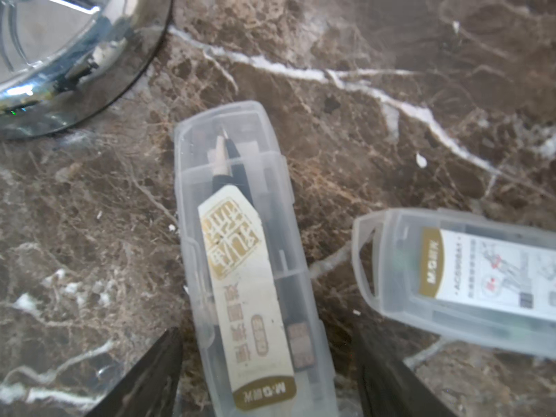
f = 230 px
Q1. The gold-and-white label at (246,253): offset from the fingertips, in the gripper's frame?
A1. You'd move 0.008 m left, 0.034 m up and 0.009 m forward.

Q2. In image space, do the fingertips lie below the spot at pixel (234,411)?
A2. No.

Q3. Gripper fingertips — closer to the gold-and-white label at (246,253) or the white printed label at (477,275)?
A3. It would be the gold-and-white label.

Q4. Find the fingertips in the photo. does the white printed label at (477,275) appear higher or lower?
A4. In the photo, the white printed label at (477,275) appears higher than the fingertips.

